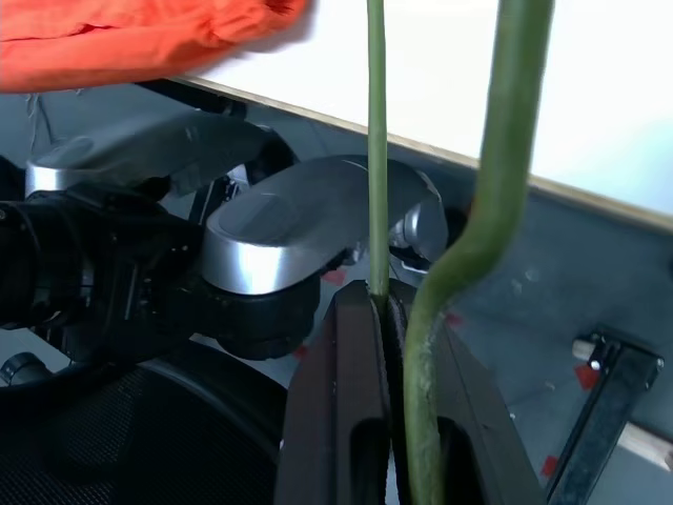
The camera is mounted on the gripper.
[INFO] depth margin the spot at pixel column 324, row 270 over the spot at pixel column 84, row 309: 0.05 meters.
[INFO] depth at the spot at pixel column 82, row 244: 0.25 meters.
[INFO] farther object (the spot at pixel column 28, row 257 | the spot at pixel column 585, row 446): The spot at pixel column 585, row 446.
[INFO] distance camera to the spot at pixel column 157, row 258: 0.28 meters.
